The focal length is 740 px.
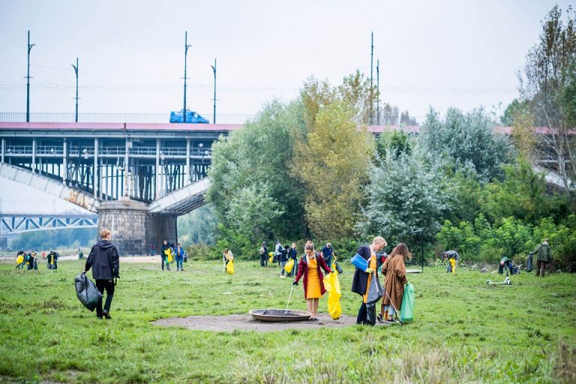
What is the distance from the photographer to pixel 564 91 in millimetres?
43062

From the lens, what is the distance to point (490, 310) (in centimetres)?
1716

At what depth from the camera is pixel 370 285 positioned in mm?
14602

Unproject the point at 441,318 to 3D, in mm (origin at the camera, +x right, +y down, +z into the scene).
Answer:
(3254, 2681, 15625)

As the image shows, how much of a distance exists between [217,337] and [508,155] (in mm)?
43956

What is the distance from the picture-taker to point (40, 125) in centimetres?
6406

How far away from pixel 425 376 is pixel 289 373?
1645mm

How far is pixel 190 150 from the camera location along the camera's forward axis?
215 feet

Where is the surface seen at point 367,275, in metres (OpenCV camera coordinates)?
(1.60, 1.68, 14.75)

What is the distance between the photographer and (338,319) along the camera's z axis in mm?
15594

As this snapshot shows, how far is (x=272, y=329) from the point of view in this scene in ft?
44.9

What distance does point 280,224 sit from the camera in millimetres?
52625

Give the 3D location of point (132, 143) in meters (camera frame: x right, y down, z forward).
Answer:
(-13.78, -4.28, 65.19)

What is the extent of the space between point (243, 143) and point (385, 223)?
16321 mm

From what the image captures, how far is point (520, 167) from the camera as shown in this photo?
42.7 metres

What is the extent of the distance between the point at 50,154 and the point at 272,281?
43.9m

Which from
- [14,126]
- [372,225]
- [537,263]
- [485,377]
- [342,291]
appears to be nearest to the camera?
[485,377]

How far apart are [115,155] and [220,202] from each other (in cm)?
1332

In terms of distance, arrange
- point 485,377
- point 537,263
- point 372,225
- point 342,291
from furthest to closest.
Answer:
point 372,225, point 537,263, point 342,291, point 485,377

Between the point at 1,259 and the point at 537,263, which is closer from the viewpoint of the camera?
the point at 537,263

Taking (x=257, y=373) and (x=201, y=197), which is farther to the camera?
(x=201, y=197)

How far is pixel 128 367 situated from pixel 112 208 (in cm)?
5733

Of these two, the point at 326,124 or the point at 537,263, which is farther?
the point at 326,124
